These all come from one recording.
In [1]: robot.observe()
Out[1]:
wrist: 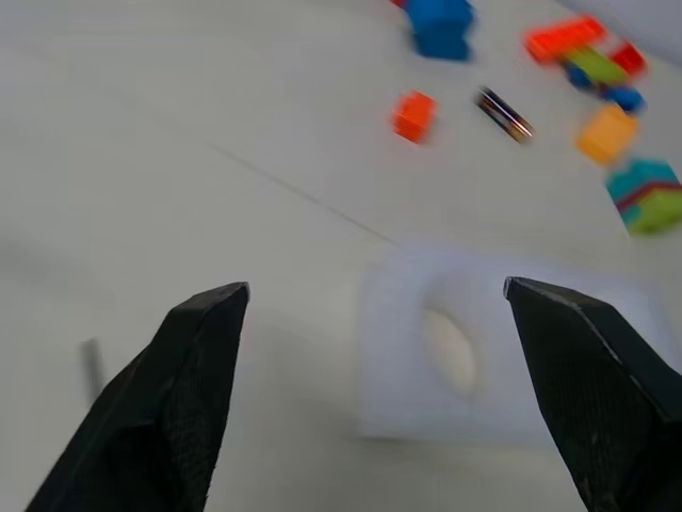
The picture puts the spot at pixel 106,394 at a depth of six centimetres.
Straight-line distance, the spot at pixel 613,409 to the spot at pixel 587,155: forty centimetres.
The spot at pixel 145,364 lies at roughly six centimetres from the camera.
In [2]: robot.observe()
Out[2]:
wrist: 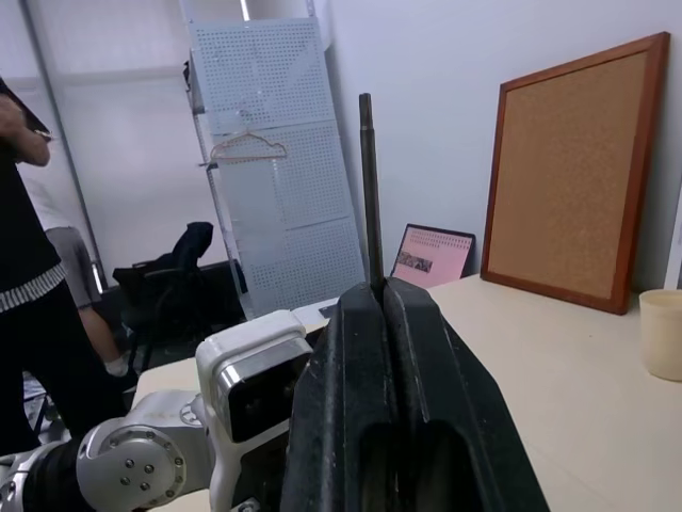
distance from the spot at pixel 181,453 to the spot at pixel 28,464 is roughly ten centimetres
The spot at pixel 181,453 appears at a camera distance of twenty-four centimetres.
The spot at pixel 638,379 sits forty-six centimetres from the camera.
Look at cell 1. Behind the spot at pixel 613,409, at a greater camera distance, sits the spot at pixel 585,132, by thirty-three centimetres.
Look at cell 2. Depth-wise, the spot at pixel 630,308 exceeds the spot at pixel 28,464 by thirty-six centimetres.
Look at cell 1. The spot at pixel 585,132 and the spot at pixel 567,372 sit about thirty-nine centimetres from each other.
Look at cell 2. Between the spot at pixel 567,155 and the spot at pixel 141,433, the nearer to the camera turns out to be the spot at pixel 141,433.
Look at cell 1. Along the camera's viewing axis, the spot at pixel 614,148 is thirty-eight centimetres out.
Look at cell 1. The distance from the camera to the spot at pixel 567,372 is eight centimetres.
